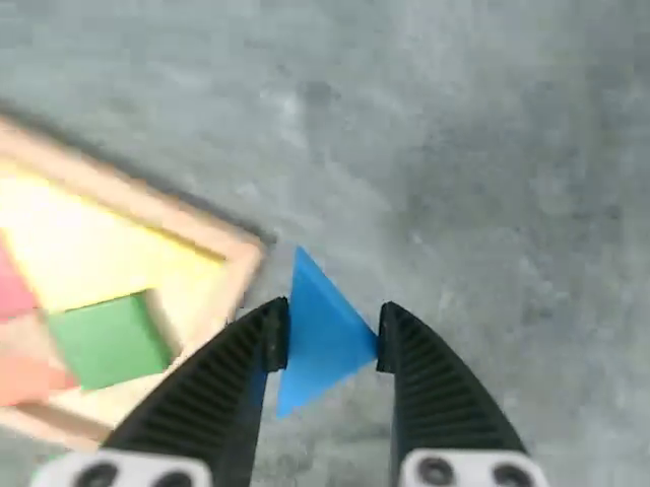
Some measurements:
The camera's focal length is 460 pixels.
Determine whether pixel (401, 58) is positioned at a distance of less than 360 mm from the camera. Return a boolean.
true
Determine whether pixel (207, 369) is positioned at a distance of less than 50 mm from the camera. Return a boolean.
false
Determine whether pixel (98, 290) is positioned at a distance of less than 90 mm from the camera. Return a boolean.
false
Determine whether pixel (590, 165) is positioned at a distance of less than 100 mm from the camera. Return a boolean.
false
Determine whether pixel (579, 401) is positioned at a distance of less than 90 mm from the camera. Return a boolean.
false
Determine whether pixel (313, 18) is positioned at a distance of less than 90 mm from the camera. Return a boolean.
false
